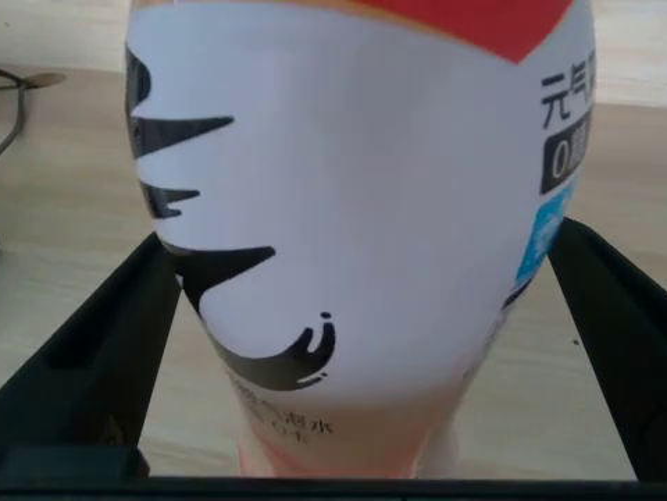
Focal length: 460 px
How far into the scene is pixel column 113, row 112, counting from the camera?
Answer:
42.4 centimetres
How far into the scene is pixel column 267, row 340, counting from the camera?
Answer:
6.4 centimetres
How far into the scene is pixel column 42, row 81, counting from the camera?
Answer:
49.1 centimetres
How far into the scene is pixel column 202, row 288, counting from the camera?
Answer:
6.6 centimetres
How far into the scene is pixel column 648, row 288, counting from the camera?
Answer:
8.9 centimetres
How far into the scene is pixel column 242, row 290, counting from the camera?
Answer:
6.1 centimetres
So how far away from us is pixel column 199, row 288 in this picture?
Answer:
6.6 centimetres
